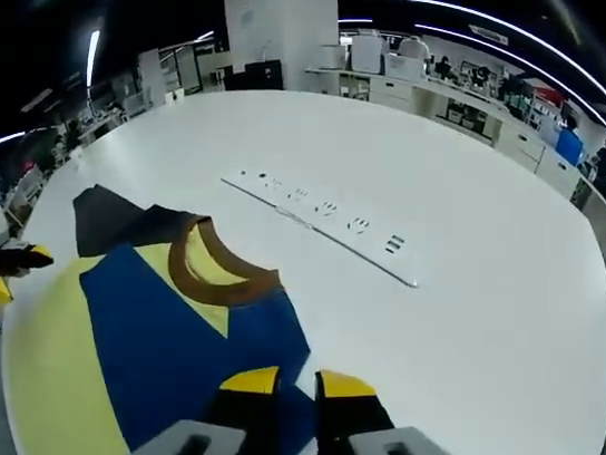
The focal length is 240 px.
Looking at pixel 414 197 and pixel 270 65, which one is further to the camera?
pixel 270 65

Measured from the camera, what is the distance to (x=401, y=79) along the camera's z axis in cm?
160.8

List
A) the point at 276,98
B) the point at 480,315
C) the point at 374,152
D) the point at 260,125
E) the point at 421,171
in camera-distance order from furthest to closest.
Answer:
the point at 276,98 > the point at 260,125 > the point at 374,152 > the point at 421,171 > the point at 480,315

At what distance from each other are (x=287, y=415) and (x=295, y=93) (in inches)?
38.97

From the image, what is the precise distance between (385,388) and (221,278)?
6.37 inches

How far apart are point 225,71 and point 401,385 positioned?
369.7 cm

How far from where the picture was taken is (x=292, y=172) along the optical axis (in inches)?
13.20

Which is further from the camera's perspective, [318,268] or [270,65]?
[270,65]

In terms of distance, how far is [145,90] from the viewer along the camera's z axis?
352.8 cm

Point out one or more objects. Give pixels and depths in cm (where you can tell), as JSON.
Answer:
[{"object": "brown collar", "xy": [211, 269], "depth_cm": 20.3}, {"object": "garment", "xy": [177, 330], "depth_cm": 15.6}, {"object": "white pillar", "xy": [277, 29]}, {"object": "wide white table", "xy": [461, 196], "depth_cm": 29.4}]

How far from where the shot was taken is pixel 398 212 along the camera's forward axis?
26.3 centimetres

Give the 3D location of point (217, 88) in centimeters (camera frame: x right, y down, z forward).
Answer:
(-208.3, -360.7, 493.2)

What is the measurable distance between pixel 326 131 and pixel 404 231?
1.039 feet

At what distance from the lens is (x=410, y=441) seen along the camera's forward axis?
41mm

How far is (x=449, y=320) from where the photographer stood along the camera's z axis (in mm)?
159

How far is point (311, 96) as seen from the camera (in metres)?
0.78

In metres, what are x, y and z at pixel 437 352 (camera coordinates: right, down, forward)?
(0.105, 0.092, 0.140)

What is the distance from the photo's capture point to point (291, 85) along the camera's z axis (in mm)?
2246
